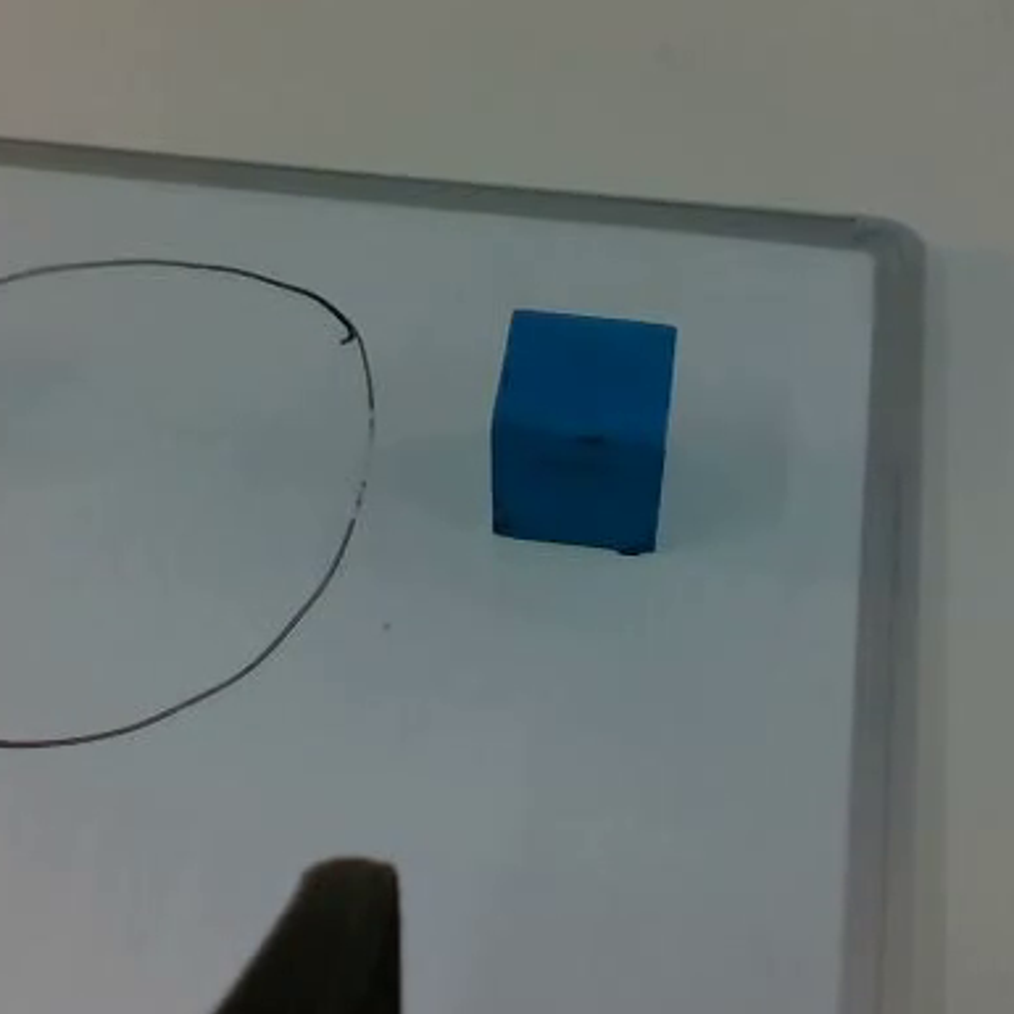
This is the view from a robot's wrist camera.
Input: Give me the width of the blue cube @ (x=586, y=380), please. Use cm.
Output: About 4.8 cm.
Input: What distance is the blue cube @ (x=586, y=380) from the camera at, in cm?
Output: Maybe 45.1 cm.
